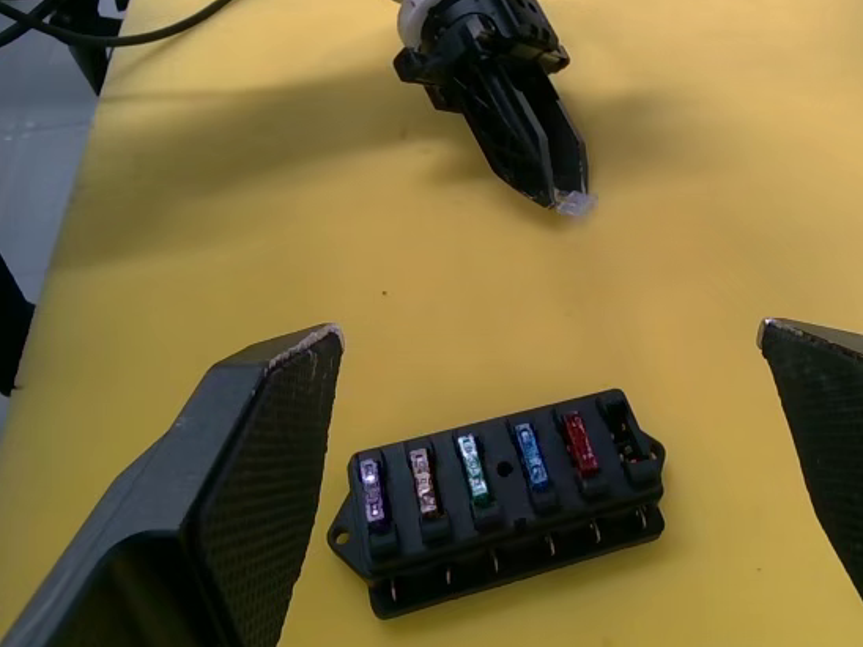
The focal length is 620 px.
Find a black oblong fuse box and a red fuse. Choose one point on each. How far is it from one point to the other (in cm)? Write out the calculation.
Black oblong fuse box: pixel (485, 504), depth ≈ 18.5 cm
Red fuse: pixel (580, 447), depth ≈ 19.4 cm
Offset across the image ≈ 3.3 cm
Depth offset = 19.4 − 18.5 = 0.9 cm
Total distance = √(offset across the image² + depth offset²) = √(3.3² + 0.9²) = 3.4 cm
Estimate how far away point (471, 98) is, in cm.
28.8
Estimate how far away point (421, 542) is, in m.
0.182
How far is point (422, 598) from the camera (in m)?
0.182
